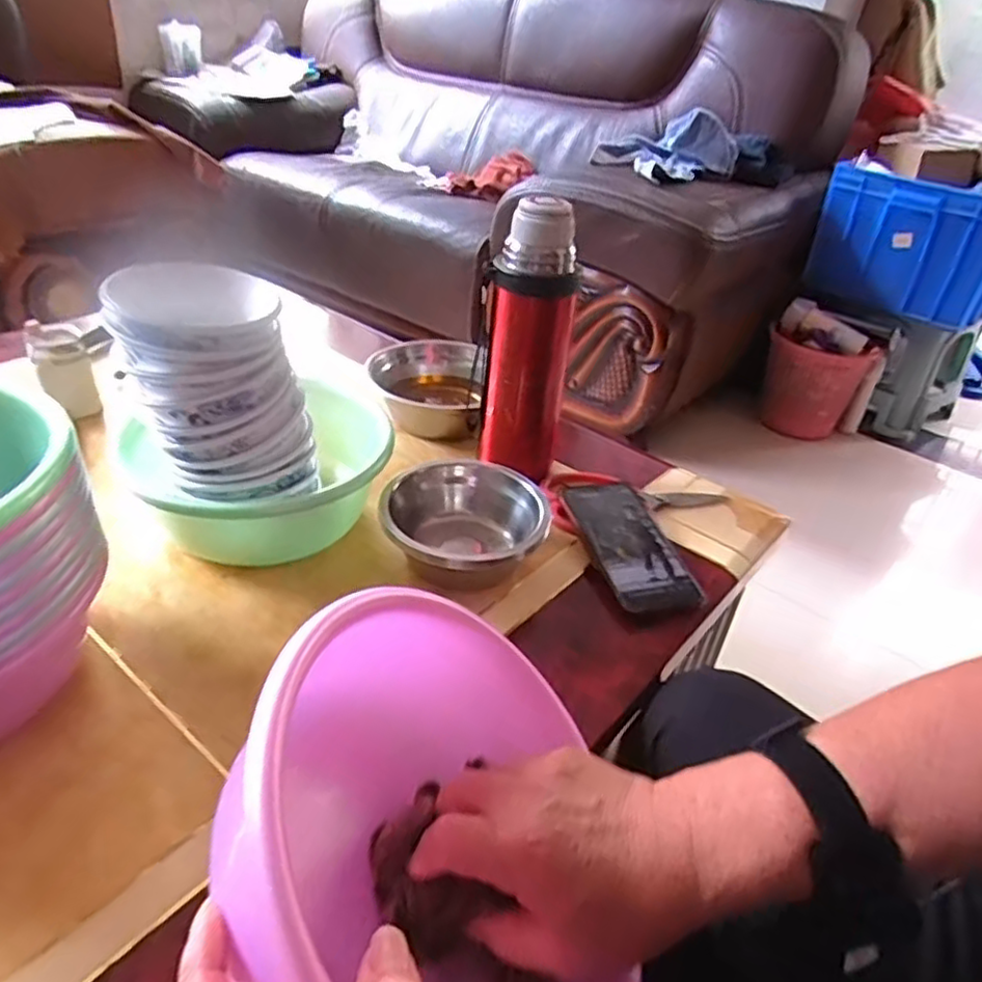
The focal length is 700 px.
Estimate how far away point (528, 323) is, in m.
0.628
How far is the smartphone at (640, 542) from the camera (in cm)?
62.4
